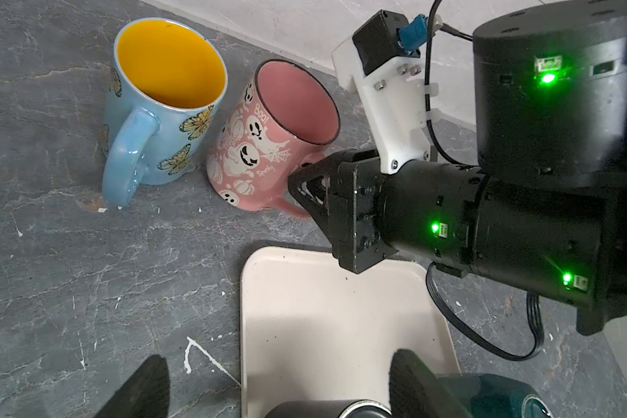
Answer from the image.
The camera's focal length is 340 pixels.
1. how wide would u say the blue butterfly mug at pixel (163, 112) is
8.1 cm.
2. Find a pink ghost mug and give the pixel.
(268, 139)
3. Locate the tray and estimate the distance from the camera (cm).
(321, 314), 35.3 cm
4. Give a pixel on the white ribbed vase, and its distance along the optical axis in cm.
There isn't a white ribbed vase in this view.
